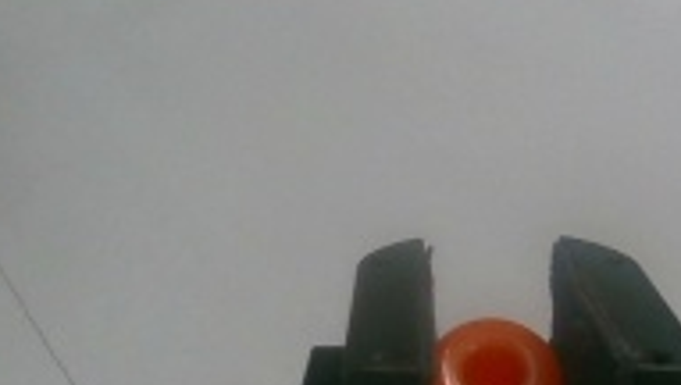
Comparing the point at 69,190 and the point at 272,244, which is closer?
the point at 272,244

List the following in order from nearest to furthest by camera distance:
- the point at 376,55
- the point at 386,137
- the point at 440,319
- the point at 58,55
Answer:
the point at 440,319 → the point at 386,137 → the point at 376,55 → the point at 58,55

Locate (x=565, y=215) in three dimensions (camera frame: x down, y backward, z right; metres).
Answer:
(0.006, -0.193, 0.057)

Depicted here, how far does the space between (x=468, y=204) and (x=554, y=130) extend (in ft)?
0.127

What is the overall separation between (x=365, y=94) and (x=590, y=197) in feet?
0.262

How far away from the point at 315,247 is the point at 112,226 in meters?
0.057

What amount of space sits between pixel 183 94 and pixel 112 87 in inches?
1.00

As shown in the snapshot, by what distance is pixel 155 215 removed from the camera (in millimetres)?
216

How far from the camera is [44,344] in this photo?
187 millimetres

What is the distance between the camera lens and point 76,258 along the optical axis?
0.207 metres

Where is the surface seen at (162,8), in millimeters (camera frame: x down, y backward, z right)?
(-67, -300, -64)

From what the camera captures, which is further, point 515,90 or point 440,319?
point 515,90

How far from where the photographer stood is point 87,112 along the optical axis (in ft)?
0.841

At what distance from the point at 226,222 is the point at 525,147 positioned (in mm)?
84

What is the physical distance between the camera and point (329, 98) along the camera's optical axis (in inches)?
9.64

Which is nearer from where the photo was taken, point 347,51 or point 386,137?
point 386,137

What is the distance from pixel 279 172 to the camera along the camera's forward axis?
0.222 meters

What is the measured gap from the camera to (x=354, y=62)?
0.845 ft

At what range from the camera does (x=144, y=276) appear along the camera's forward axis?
199 millimetres

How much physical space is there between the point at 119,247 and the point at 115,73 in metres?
0.085

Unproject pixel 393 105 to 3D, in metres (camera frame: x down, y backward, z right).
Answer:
(-0.026, -0.237, 0.017)

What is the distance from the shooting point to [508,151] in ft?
0.703

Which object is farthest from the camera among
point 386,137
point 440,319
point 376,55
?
point 376,55
